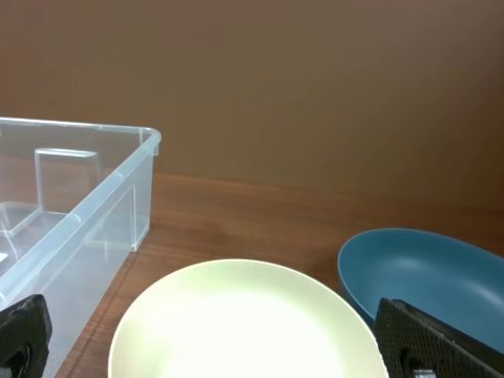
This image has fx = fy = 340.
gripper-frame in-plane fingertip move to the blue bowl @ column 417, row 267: Right by 23.5 centimeters / down by 18.6 centimeters
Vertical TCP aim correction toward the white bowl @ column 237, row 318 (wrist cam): Down
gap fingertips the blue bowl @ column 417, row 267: 39.8 centimeters
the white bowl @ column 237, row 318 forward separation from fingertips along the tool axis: 17.7 centimeters
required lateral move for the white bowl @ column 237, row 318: Right
